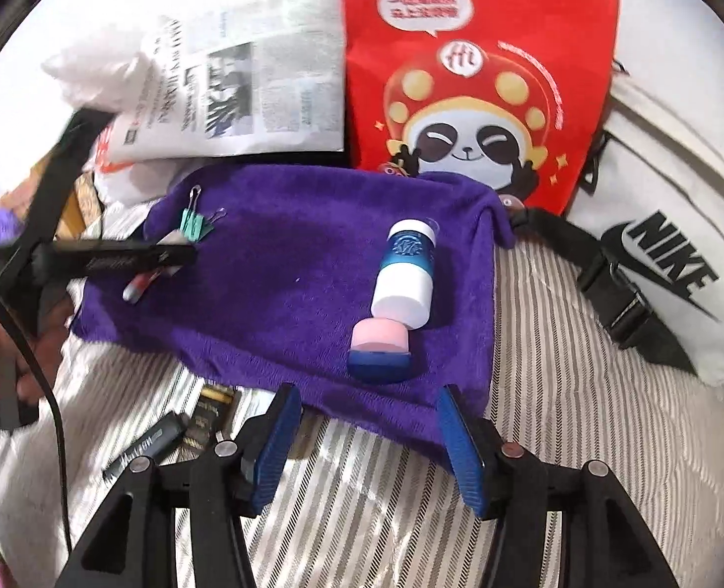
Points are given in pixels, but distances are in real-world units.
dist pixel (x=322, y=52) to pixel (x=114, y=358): 0.32m
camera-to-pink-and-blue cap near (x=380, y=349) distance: 0.17m
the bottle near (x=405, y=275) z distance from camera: 0.18m
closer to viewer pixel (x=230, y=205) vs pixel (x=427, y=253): pixel (x=427, y=253)
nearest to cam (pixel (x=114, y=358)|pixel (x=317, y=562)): pixel (x=317, y=562)
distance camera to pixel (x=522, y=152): 0.22m
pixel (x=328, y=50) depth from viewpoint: 0.21m
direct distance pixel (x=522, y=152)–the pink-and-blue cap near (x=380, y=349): 0.21m
